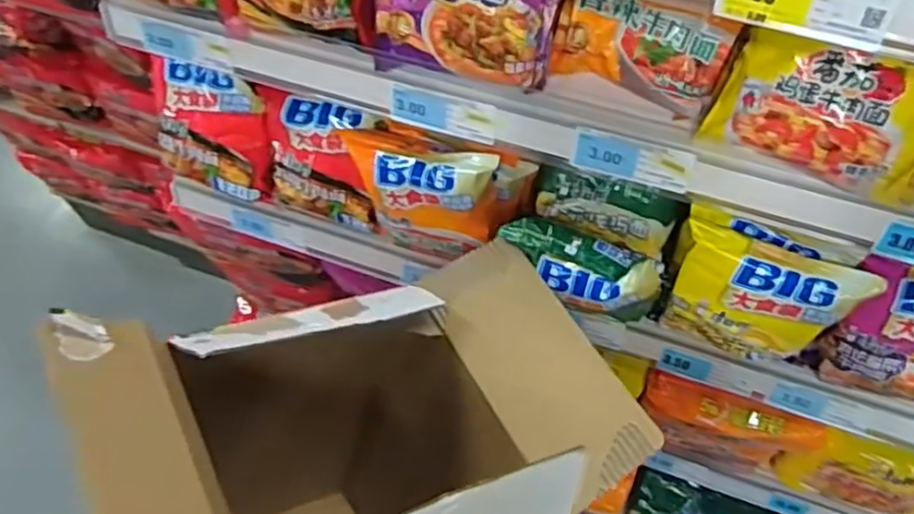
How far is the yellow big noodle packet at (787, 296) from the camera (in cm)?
64.6
